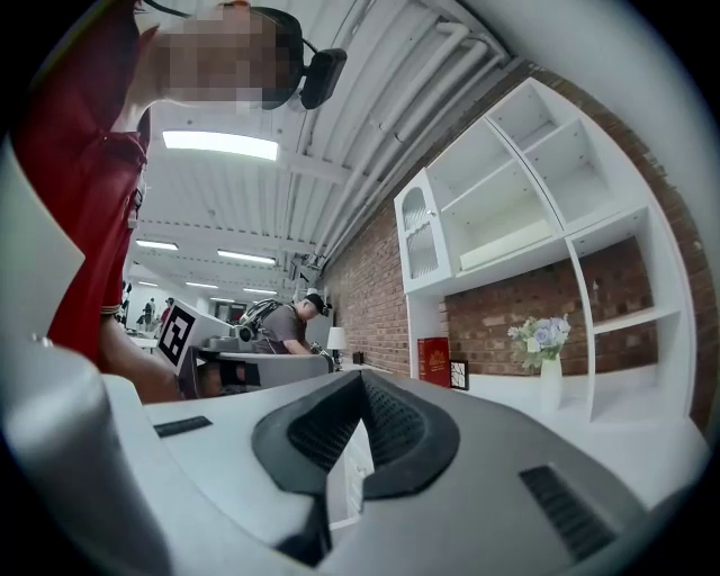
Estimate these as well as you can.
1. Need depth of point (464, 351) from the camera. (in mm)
825 mm from the camera.
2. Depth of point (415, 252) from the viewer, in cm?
83.9 cm from the camera.
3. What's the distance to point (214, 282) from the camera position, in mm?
I'd say 3852 mm.
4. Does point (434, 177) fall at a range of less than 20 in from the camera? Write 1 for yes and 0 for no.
0
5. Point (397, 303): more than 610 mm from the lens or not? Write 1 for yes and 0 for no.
1
